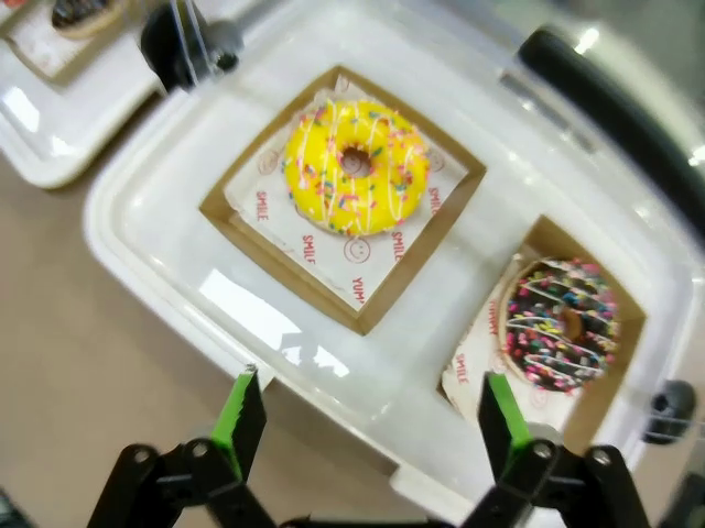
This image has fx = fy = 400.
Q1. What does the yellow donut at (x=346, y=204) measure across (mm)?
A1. 92mm

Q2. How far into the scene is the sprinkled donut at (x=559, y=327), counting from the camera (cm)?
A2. 23.5cm

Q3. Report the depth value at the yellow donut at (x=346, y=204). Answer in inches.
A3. 9.3in

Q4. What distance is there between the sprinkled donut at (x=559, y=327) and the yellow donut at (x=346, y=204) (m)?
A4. 0.157m

